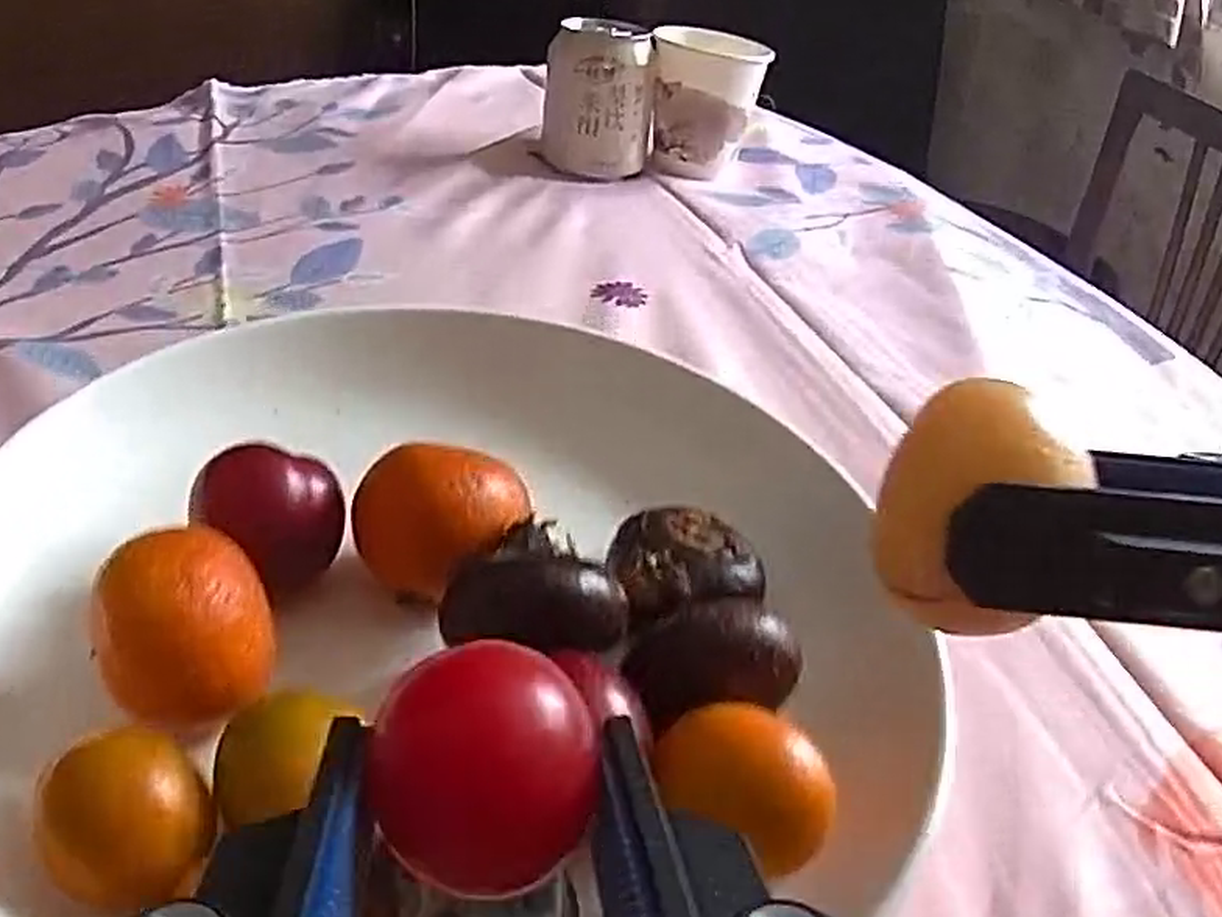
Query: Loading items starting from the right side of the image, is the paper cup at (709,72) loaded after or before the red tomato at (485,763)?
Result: before
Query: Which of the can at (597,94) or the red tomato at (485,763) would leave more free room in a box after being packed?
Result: the red tomato
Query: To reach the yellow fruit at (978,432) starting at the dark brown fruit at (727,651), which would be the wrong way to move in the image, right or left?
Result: left
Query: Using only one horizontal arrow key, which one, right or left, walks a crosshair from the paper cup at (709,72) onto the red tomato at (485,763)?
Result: left
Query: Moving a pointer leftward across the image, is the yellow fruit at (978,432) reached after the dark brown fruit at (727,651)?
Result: no
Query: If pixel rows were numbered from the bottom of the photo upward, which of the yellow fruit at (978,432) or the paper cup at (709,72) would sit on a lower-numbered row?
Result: the yellow fruit
